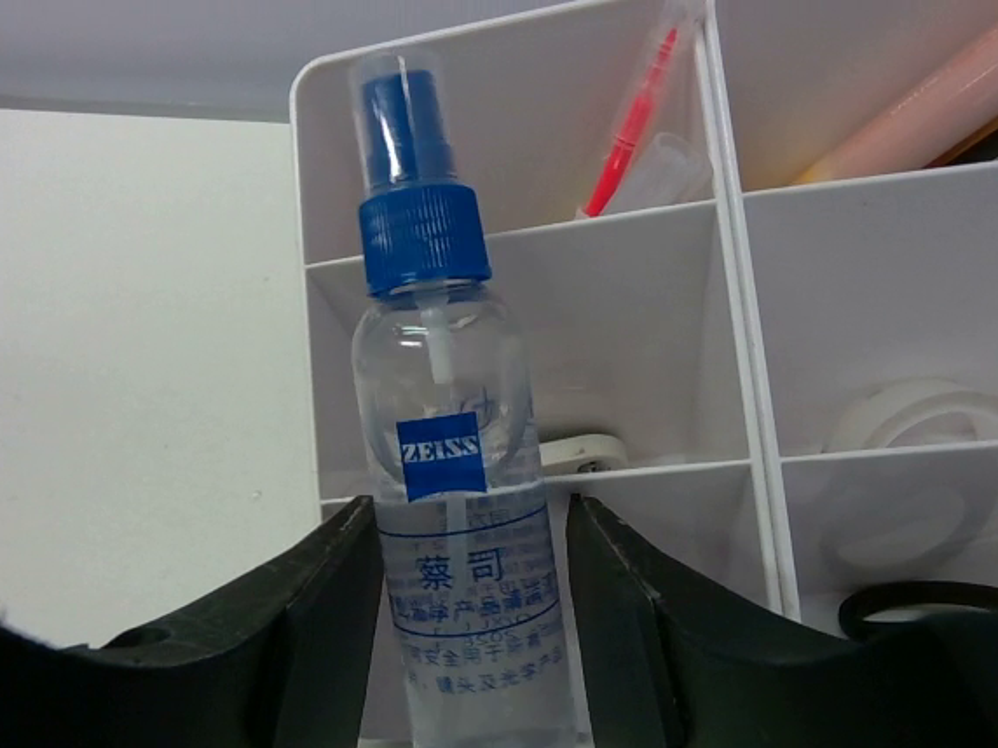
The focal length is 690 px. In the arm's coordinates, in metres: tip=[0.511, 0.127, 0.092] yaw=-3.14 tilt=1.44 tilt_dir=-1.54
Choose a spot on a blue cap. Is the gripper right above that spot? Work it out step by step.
Blue cap: pixel (424, 238)
Going straight down, the gripper lands at: (472, 511)
Error right in the picture ≈ 0.002 m
Error up in the picture ≈ 0.026 m
Picture right, in the arm's axes = (cos(yaw), sin(yaw)) = (cos(-3.14), sin(-3.14)) = (-1.000, -0.002)
Picture up, in the arm's axes = (-sin(yaw), cos(yaw)) = (0.002, -1.000)
Move = error right × picture right + error up × picture up = 0.002 × (-1.000, -0.002) + 0.026 × (0.002, -1.000) = (-0.002, -0.026) m
Target = tip + move = (0.511, 0.127) + (-0.002, -0.026) = (0.509, 0.101) m
Length of the move = √((-0.002)² + (-0.026)²) = 0.026 m
Lined up (within 0.02 m)? 0.026 ≥ 0.02, so no
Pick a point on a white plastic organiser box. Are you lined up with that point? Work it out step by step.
White plastic organiser box: pixel (740, 297)
Going straight down, the gripper lands at: (472, 511)
Error right in the picture ≈ 0.060 m
Error up in the picture ≈ 0.032 m
Picture right, in the arm's axes = (cos(yaw), sin(yaw)) = (cos(-3.14), sin(-3.14)) = (-1.000, -0.002)
Picture up, in the arm's axes = (-sin(yaw), cos(yaw)) = (0.002, -1.000)
Move = error right × picture right + error up × picture up = 0.060 × (-1.000, -0.002) + 0.032 × (0.002, -1.000) = (-0.060, -0.032) m
Target = tip + move = (0.511, 0.127) + (-0.060, -0.032) = (0.451, 0.095) m
Length of the move = √((-0.060)² + (-0.032)²) = 0.068 m
Lined up (within 0.02 m)? 0.068 ≥ 0.02, so no
